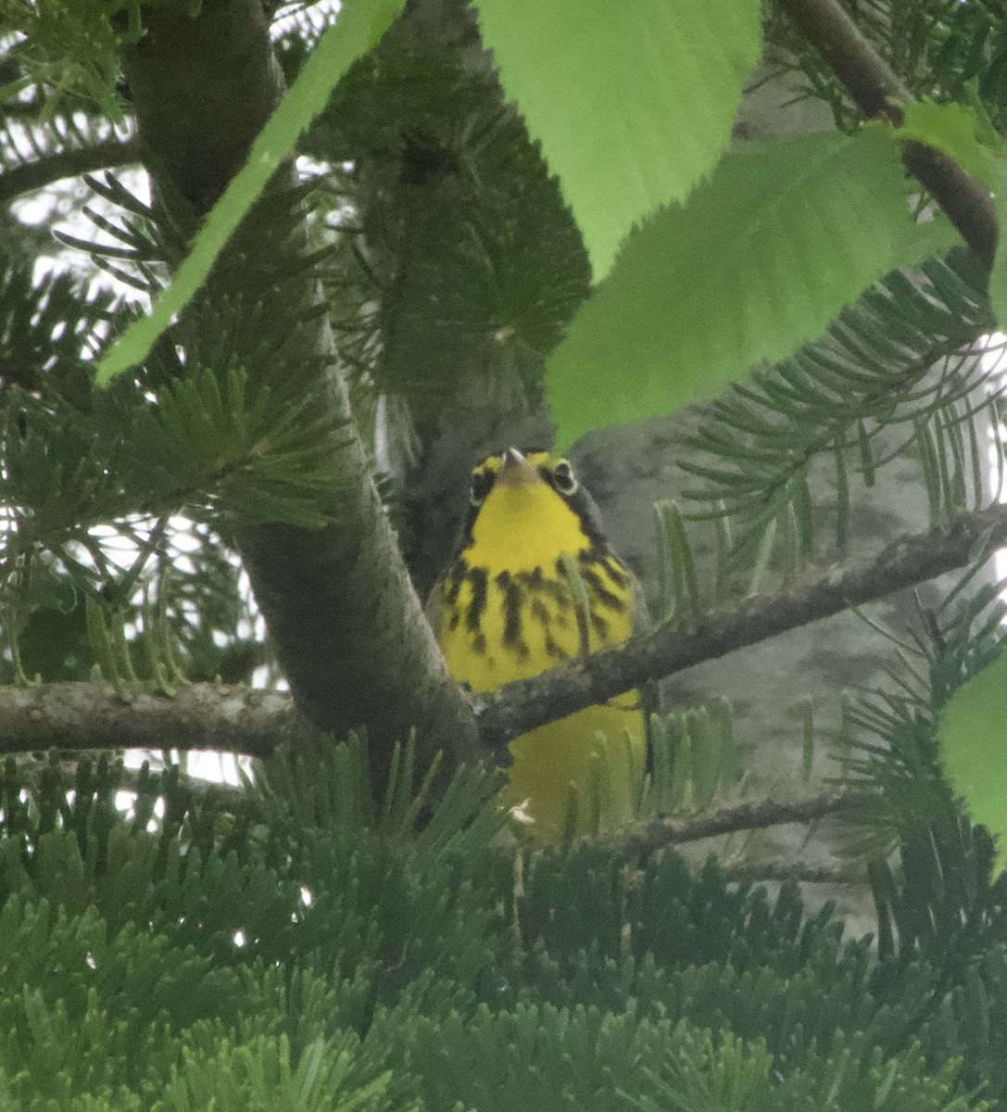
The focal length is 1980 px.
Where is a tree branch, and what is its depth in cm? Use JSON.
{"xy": [726, 823], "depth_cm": 52.6}
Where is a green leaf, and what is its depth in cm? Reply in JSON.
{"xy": [736, 278], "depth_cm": 31.1}
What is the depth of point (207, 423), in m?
0.421
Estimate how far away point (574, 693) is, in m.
0.509
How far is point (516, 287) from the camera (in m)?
0.588
